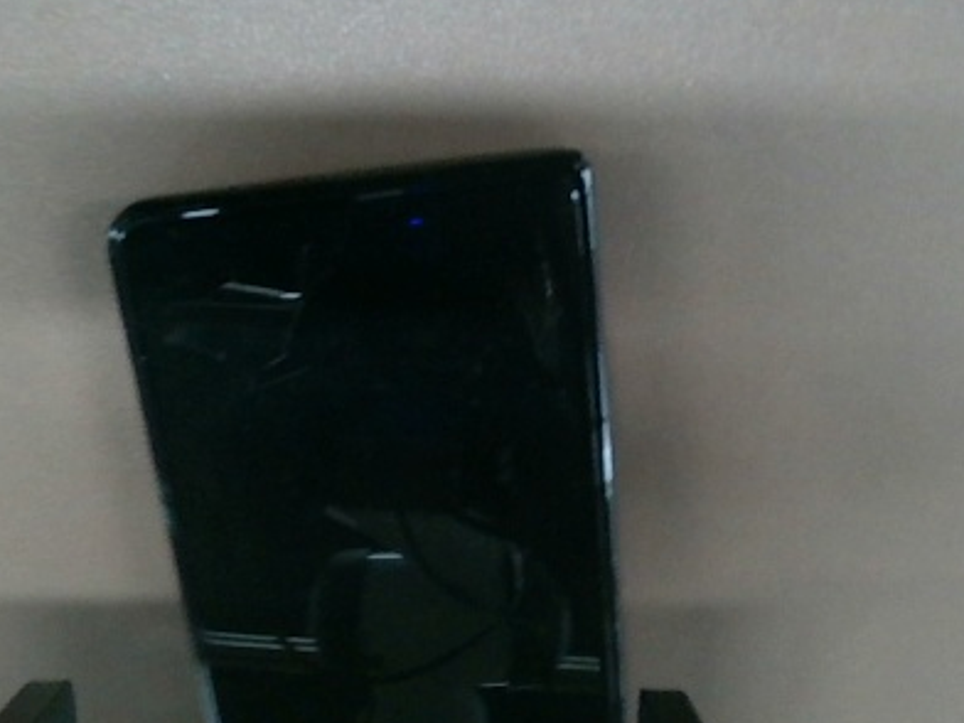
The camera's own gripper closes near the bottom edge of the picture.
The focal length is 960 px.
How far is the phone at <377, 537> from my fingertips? About 39 mm.
